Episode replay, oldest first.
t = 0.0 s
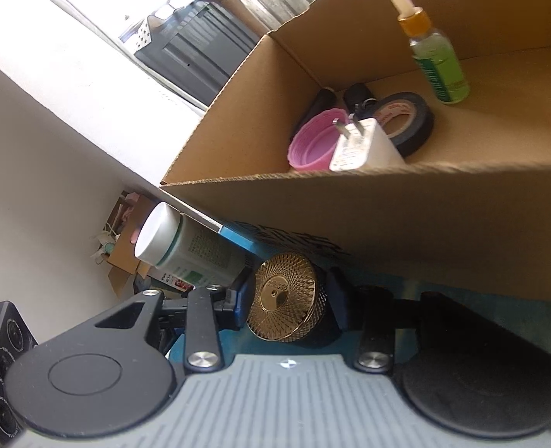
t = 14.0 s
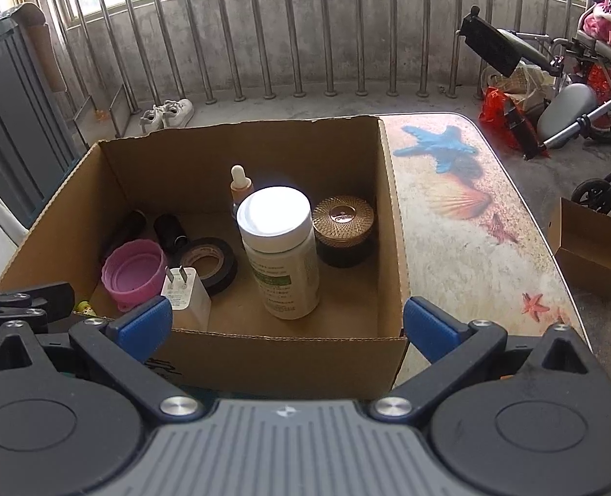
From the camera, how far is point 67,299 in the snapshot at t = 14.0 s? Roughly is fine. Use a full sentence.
From where the picture was taken, point 67,299 in the snapshot at t = 14.0 s is about 156 mm away.
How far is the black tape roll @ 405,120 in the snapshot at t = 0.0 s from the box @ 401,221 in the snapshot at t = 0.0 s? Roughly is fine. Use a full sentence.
The actual distance between the black tape roll @ 405,120 in the snapshot at t = 0.0 s and the box @ 401,221 in the snapshot at t = 0.0 s is close to 170 mm.
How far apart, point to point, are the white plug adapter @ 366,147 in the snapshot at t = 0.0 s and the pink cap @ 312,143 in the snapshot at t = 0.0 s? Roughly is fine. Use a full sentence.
From the white plug adapter @ 366,147 in the snapshot at t = 0.0 s to the pink cap @ 312,143 in the snapshot at t = 0.0 s it is 123 mm.
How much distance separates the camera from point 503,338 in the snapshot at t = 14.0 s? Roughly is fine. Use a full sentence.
Point 503,338 in the snapshot at t = 14.0 s lies at roughly 80 mm from the camera.
